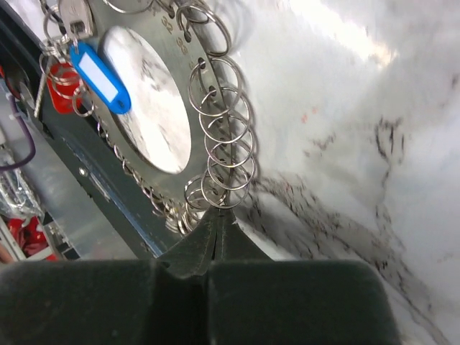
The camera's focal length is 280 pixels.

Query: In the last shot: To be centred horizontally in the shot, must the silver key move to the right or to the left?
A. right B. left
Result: A
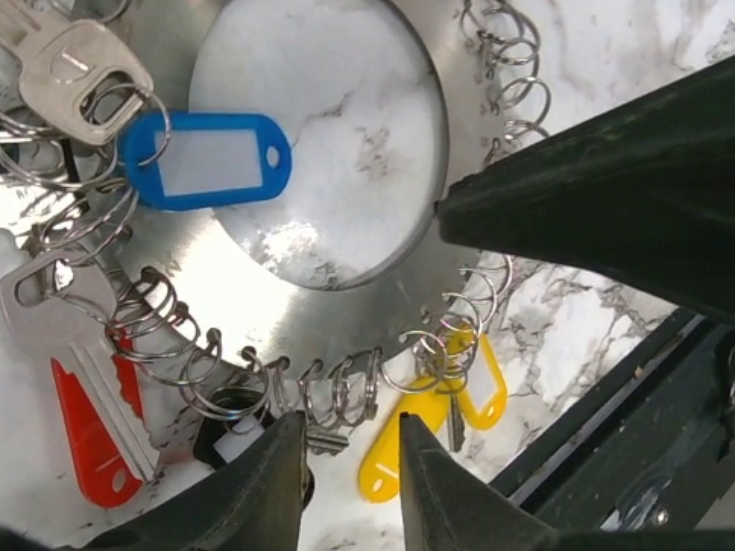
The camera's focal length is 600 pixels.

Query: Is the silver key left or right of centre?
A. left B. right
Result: A
